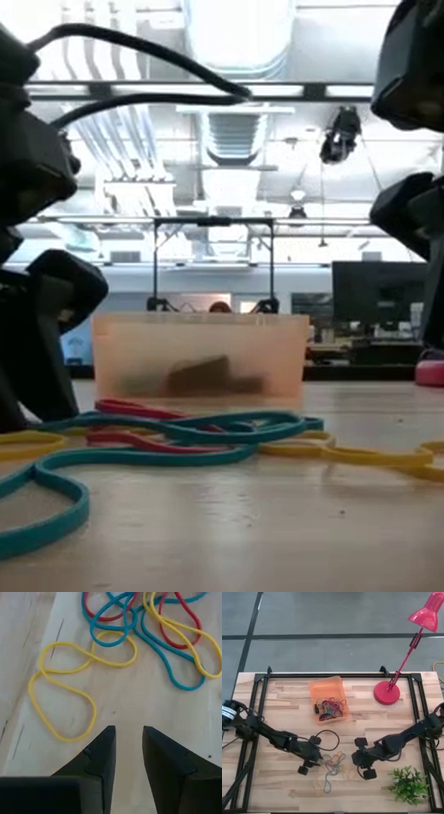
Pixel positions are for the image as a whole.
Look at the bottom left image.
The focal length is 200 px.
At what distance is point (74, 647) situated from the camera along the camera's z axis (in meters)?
0.156

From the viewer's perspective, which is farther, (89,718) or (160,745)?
(89,718)

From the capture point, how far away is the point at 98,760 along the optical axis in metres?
0.067

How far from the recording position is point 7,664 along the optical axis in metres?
0.154

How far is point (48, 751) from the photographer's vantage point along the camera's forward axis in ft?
0.466

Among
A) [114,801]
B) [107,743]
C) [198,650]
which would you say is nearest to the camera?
[107,743]

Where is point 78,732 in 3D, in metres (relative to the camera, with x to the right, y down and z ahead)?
(-0.023, 0.021, 0.145)

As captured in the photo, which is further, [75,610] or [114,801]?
[75,610]

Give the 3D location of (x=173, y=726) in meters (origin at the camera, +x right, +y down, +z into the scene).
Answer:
(0.046, 0.017, 0.146)

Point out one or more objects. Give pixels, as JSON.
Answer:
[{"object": "yellow band", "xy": [62, 684]}]

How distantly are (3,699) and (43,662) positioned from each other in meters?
0.040

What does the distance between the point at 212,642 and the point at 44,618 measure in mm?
135

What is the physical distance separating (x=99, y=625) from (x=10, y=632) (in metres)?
0.071

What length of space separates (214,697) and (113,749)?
4.21 inches

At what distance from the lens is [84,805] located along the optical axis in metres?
0.036

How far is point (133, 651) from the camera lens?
15.6 centimetres

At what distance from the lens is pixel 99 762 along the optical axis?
0.066 metres

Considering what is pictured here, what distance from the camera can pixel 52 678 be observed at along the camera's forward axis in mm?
151
